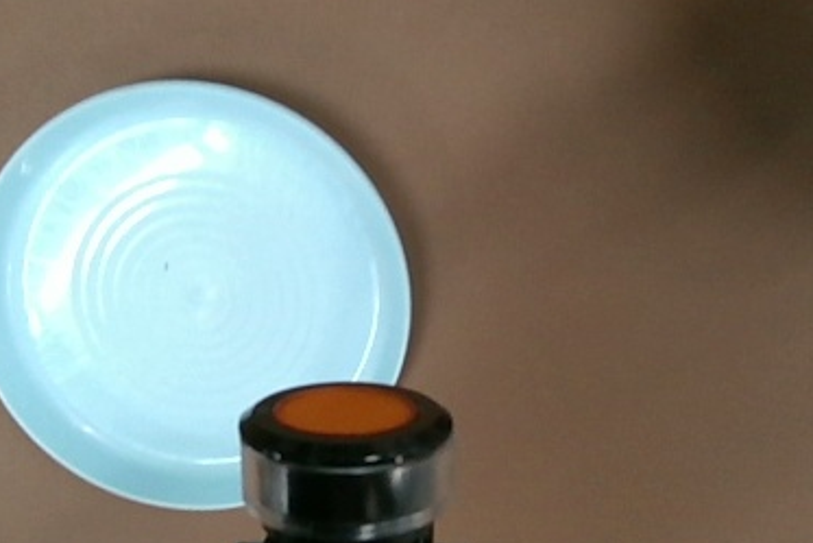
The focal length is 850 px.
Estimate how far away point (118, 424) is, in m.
0.381
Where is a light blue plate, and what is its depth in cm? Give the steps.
Pixel: (184, 256)
Opposite edges: (14, 414), (345, 155)
Apparent size = √((345 − 14)² + (414 − 155)²) = 420 px
Physical size ≈ 18.4 cm
Depth = focal length × physical size ÷ apparent size = 850 × 18.4 ÷ 420 = 37.2 cm
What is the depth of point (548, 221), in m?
0.369
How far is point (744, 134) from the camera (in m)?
0.361
